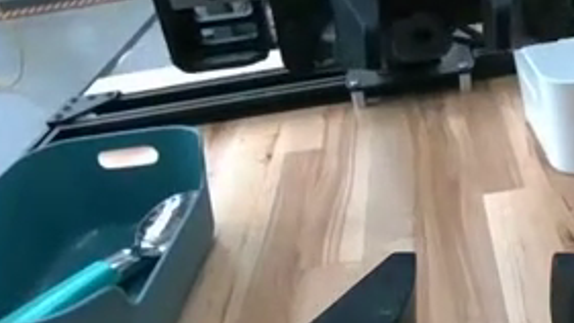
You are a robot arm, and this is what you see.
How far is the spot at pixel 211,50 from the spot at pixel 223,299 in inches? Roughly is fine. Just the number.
9
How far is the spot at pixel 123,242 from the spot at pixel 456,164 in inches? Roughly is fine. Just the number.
10
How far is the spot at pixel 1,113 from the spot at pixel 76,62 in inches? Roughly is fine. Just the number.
23
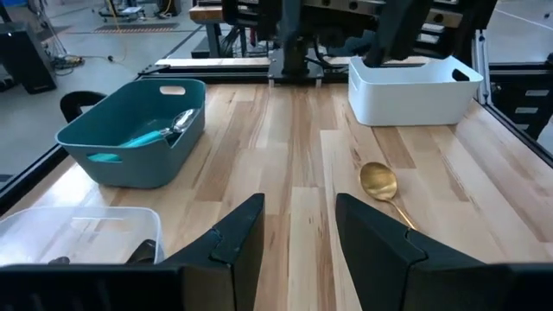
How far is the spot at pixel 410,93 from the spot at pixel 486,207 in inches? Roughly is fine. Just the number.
8
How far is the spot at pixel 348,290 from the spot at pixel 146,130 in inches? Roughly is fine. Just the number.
17
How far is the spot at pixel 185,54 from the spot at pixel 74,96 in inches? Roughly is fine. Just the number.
122
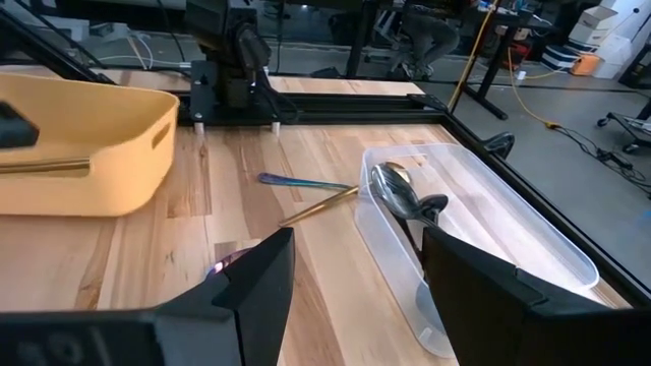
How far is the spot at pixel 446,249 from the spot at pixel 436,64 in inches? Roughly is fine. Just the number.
148
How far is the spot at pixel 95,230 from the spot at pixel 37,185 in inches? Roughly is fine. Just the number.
2
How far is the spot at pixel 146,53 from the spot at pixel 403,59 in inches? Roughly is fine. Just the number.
87
